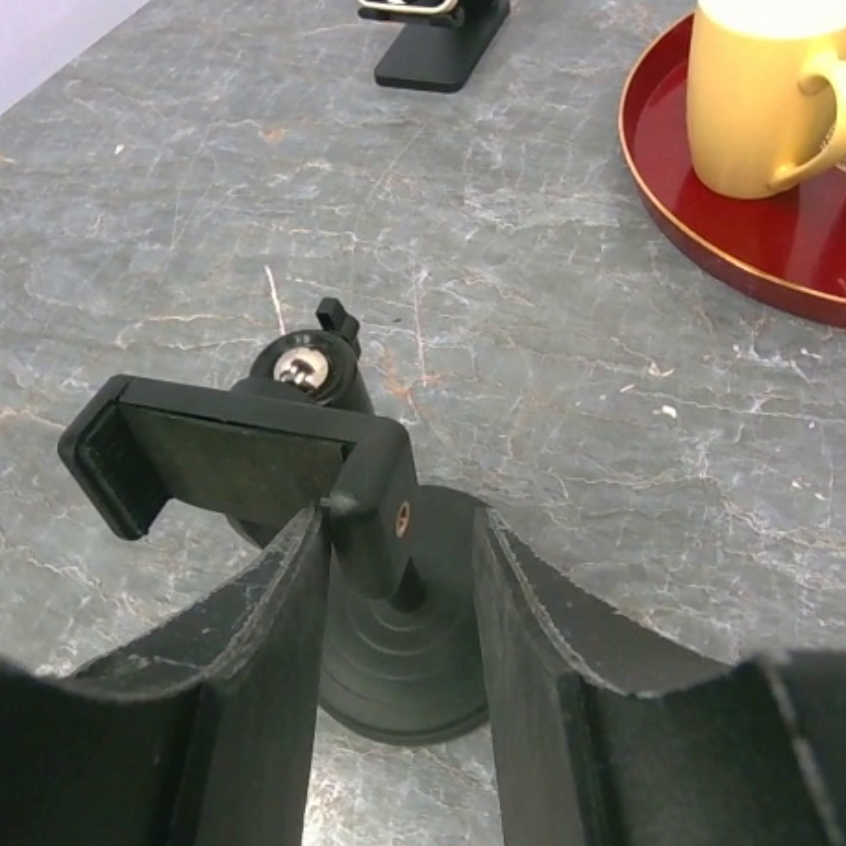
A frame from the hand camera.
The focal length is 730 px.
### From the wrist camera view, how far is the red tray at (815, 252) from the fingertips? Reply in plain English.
That's about 33.5 cm.

